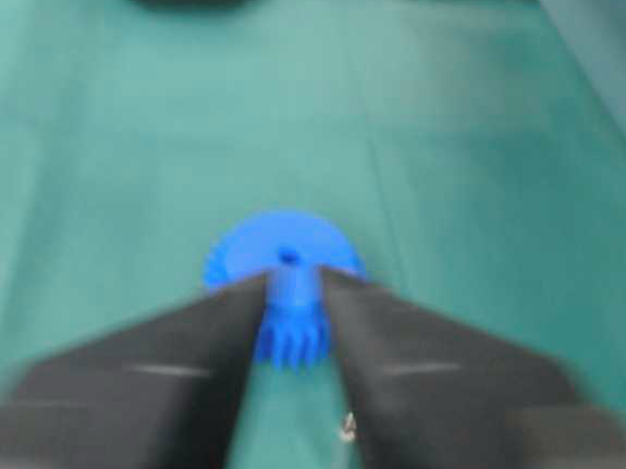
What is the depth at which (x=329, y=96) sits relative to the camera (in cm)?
55.8

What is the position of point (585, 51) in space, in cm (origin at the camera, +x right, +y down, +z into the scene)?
(22.6, -15.2, 59.2)

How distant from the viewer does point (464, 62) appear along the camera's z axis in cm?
61.4

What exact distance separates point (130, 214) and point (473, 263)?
219mm

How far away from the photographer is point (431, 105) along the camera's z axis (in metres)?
0.565

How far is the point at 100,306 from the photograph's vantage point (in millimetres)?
392

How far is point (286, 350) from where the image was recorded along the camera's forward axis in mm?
364

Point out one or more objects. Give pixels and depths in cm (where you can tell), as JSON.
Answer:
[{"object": "gear", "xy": [281, 248], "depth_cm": 39.2}, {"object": "shaft", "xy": [347, 428]}]

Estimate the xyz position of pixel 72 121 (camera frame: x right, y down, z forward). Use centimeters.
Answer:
(-17.0, -8.0, 50.0)

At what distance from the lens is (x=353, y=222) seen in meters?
0.465

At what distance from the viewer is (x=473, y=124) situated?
554 mm

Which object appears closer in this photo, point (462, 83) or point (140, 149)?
point (140, 149)

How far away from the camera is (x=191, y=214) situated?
0.453 meters

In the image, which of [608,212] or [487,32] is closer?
[608,212]

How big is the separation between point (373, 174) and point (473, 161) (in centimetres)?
7.9

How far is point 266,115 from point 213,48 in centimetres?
9.5

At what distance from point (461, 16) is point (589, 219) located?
0.878 ft

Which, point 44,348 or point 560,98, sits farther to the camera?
point 560,98
